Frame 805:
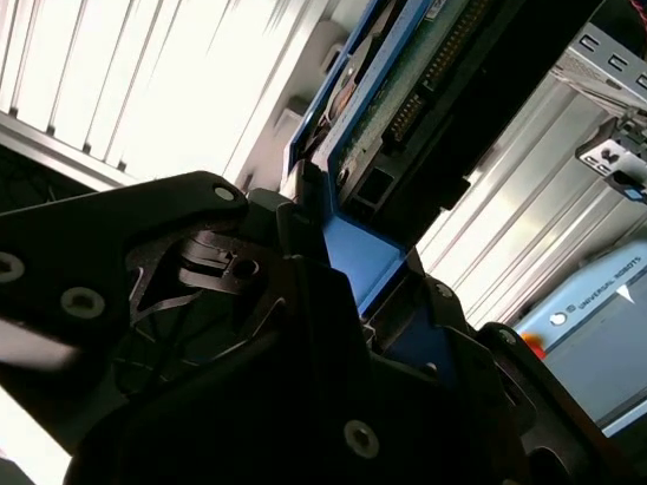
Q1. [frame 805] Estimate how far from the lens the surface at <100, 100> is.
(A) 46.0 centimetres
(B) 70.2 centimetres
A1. A

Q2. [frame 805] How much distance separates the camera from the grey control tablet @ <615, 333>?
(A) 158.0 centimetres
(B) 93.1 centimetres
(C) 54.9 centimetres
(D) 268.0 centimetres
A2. C

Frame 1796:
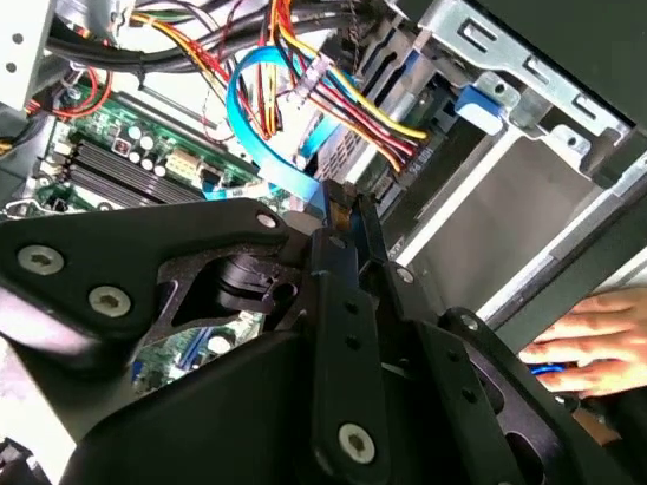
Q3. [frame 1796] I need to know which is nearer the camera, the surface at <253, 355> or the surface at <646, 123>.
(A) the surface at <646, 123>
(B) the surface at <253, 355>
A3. B

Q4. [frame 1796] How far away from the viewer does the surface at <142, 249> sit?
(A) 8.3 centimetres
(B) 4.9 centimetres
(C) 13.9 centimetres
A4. A

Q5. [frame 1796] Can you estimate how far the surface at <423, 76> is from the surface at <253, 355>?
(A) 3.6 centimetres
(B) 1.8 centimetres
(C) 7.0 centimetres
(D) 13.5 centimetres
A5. D

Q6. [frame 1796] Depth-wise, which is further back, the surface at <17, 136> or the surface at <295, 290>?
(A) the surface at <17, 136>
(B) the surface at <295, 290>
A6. A

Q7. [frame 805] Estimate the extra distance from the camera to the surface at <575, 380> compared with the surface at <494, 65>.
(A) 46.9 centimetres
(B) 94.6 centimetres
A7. A

